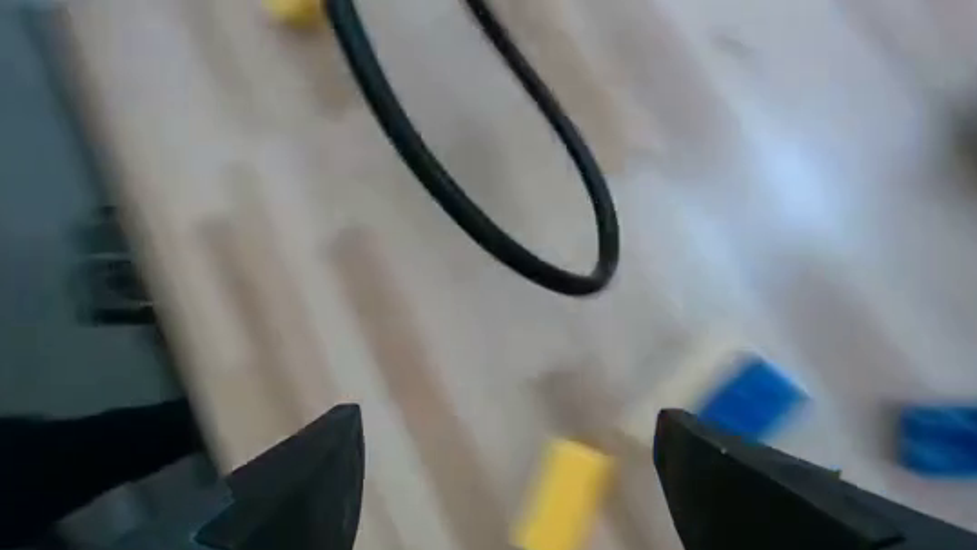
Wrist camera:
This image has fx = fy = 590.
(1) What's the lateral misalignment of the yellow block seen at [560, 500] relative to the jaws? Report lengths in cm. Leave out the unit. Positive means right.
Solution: 4.3
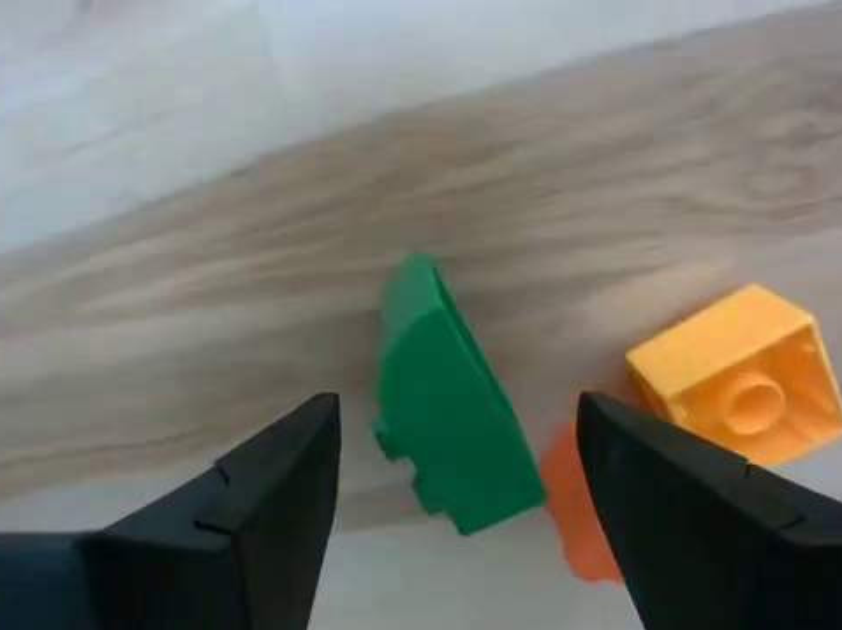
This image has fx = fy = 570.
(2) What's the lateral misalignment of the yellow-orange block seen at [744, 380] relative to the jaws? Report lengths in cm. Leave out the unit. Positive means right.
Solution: 6.0
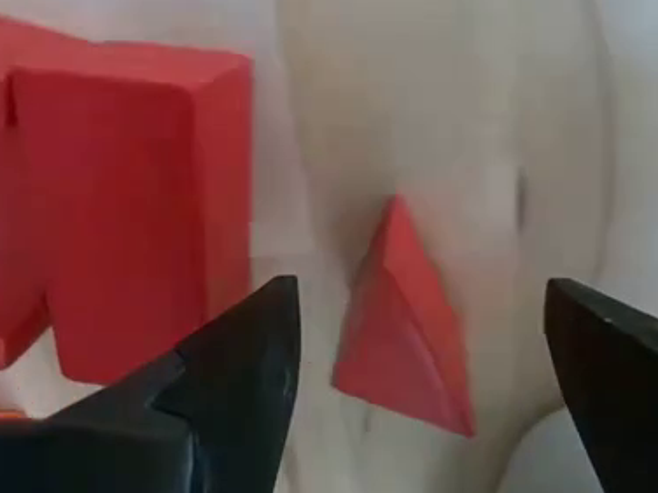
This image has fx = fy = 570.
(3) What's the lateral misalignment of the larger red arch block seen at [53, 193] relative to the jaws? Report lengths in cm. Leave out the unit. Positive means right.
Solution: -6.4
